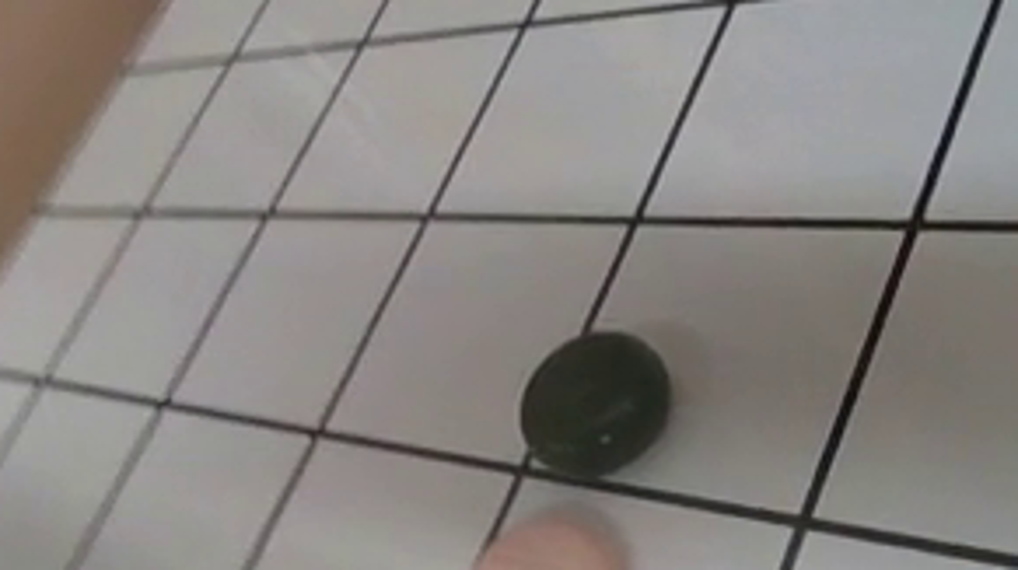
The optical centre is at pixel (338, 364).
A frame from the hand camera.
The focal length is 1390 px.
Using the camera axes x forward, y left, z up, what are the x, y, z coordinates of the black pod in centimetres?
42.5, -7.8, -1.2

